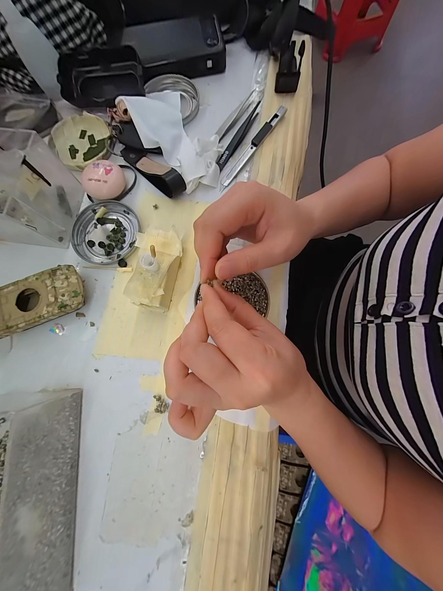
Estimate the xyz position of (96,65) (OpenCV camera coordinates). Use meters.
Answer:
(-0.163, -0.298, 0.256)

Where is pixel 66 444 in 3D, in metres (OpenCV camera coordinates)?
(-0.148, 0.143, 0.189)

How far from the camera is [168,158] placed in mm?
251

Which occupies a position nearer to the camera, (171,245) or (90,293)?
(171,245)

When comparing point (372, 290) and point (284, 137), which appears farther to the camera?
point (284, 137)

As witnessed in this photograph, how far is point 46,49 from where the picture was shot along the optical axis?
0.787ft

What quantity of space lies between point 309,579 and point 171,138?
812 mm

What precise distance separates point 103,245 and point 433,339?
32.5 centimetres

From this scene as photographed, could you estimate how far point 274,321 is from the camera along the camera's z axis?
208 millimetres

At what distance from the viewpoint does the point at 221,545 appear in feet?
0.566

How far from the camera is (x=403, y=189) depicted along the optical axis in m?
0.245

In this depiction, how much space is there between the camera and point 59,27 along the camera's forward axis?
0.239 meters

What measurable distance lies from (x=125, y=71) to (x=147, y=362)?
371 millimetres

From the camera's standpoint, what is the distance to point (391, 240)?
192 mm

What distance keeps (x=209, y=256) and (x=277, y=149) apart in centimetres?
20.0

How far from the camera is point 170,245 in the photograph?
0.200m

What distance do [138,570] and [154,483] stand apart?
70mm

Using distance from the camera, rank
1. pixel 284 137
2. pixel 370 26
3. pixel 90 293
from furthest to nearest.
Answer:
pixel 370 26 → pixel 284 137 → pixel 90 293

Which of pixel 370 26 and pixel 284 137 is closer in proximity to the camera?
pixel 284 137

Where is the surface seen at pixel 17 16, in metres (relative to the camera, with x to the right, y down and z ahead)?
(-0.222, -0.303, 0.215)

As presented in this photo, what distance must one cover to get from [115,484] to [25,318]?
18.5 cm

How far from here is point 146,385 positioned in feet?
0.679

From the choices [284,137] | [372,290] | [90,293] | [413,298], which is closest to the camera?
[413,298]
